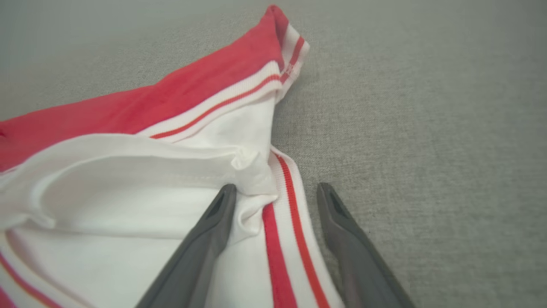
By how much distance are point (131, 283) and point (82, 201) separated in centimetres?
5.3

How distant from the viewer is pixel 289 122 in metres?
0.12

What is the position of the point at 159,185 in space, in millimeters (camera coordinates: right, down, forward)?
(-57, 7, 105)

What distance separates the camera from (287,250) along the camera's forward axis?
0.08 meters

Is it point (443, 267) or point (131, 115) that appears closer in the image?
point (443, 267)

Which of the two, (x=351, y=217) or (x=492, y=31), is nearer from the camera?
(x=351, y=217)

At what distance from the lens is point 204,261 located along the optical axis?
0.07m

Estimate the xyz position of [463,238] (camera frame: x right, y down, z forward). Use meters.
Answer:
(0.068, 0.024, 0.073)

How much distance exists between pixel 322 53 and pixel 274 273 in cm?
13.9

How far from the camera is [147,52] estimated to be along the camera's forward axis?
0.22 m

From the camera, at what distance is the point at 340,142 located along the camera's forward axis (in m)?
0.10

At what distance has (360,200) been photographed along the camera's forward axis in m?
0.09

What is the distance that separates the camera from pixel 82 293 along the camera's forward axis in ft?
0.29

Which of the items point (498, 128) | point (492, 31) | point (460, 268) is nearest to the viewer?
point (460, 268)

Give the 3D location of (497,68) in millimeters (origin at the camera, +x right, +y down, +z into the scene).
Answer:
(121, -56, 107)

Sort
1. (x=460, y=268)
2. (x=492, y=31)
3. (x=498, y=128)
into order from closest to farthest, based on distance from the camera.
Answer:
(x=460, y=268)
(x=498, y=128)
(x=492, y=31)

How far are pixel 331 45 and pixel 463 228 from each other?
0.13 metres

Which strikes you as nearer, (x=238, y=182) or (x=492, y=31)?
(x=238, y=182)

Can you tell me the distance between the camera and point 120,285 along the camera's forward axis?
8.7 cm

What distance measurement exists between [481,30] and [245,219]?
0.19 m

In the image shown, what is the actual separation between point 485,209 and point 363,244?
51 mm

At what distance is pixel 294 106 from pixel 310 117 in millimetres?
13

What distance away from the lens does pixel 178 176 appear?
10.3cm
